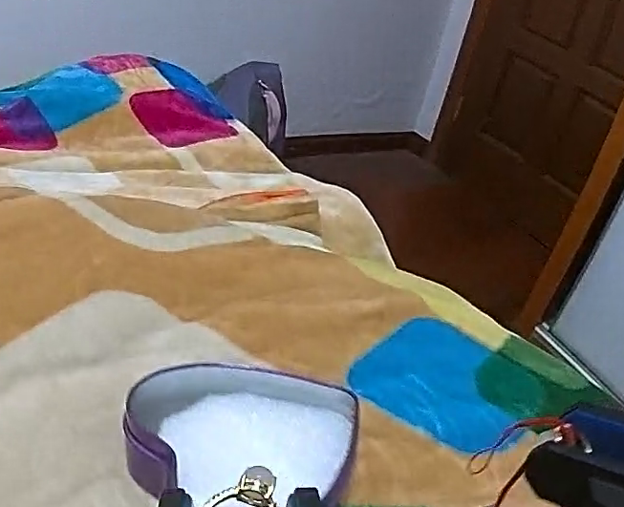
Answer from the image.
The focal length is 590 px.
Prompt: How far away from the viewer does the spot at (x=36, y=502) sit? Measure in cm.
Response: roughly 20.4 cm

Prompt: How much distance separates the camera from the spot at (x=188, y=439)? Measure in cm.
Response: roughly 23.6 cm

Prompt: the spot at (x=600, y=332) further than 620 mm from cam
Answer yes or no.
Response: yes

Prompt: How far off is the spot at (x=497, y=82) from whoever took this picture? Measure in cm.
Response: roughly 198.6 cm

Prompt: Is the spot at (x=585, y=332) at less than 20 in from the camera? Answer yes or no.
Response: no

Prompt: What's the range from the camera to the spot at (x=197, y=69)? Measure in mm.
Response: roughly 1590 mm

